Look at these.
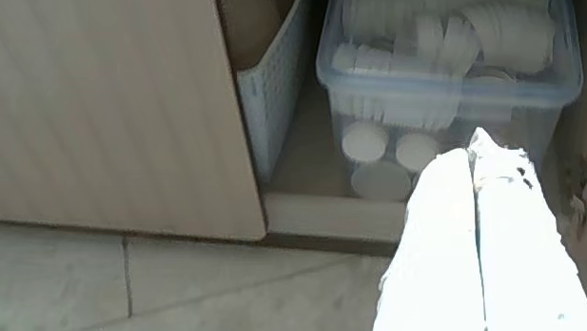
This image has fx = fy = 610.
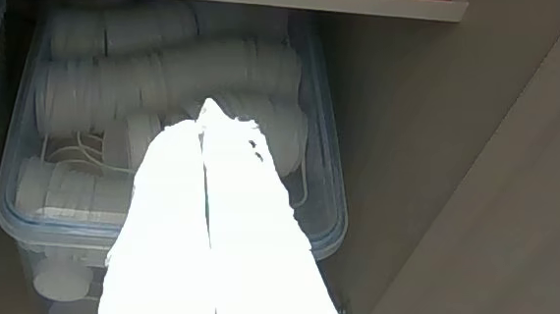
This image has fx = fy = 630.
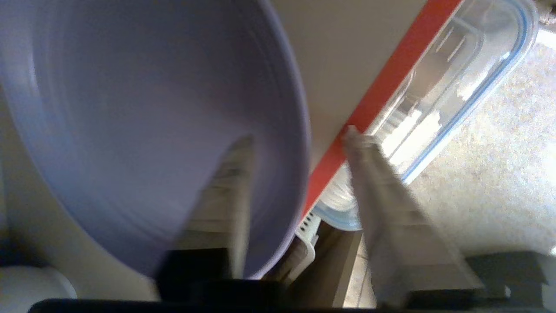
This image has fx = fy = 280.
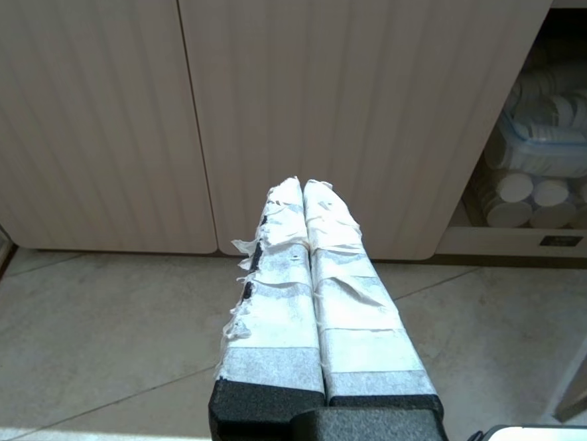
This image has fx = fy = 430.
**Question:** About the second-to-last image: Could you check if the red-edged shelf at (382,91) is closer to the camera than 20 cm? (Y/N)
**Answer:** Y.

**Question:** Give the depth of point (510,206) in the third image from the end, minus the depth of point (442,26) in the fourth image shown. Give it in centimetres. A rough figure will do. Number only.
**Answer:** -13

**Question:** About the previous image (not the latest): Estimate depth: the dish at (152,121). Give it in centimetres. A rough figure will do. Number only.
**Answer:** 16

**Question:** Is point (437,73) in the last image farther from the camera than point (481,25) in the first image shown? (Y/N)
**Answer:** N.

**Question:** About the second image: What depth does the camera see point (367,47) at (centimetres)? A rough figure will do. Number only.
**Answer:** 61

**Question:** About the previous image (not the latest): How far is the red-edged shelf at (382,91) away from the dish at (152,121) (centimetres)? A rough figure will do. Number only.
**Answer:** 13

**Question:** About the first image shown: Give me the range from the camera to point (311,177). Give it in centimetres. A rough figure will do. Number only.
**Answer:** 86

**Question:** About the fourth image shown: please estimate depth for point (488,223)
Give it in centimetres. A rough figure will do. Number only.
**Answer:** 87

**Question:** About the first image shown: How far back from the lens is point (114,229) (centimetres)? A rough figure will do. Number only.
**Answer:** 92

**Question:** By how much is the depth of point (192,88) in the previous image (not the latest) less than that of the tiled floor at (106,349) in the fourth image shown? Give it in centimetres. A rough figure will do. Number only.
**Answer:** 62

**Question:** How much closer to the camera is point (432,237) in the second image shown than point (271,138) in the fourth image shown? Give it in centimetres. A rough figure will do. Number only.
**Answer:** 18

